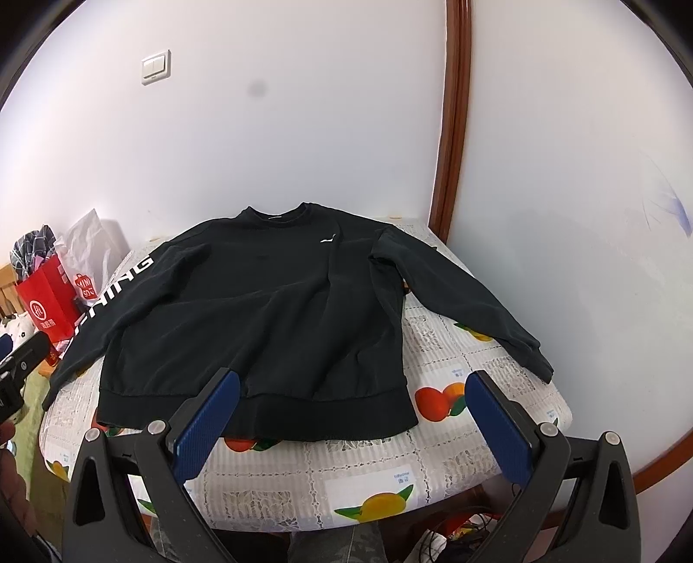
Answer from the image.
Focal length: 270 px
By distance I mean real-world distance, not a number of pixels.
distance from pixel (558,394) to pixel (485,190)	48.8 cm
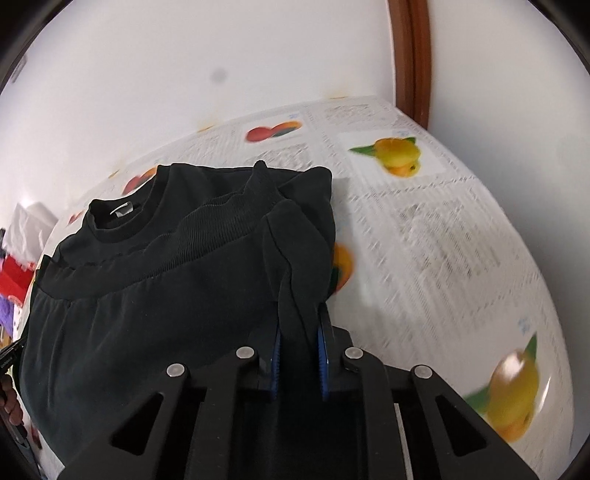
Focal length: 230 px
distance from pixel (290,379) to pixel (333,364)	2.9 cm
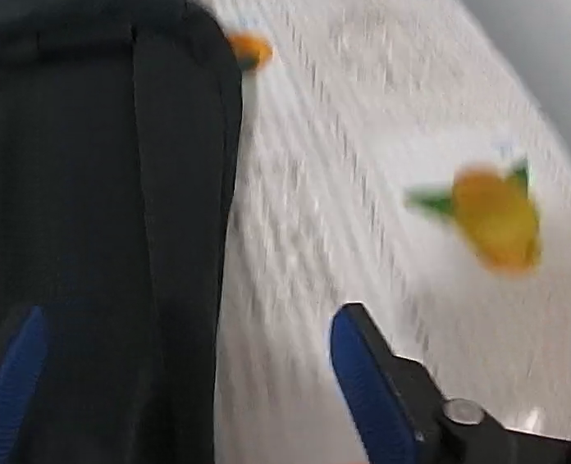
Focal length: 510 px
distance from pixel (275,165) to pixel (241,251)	4.8 cm
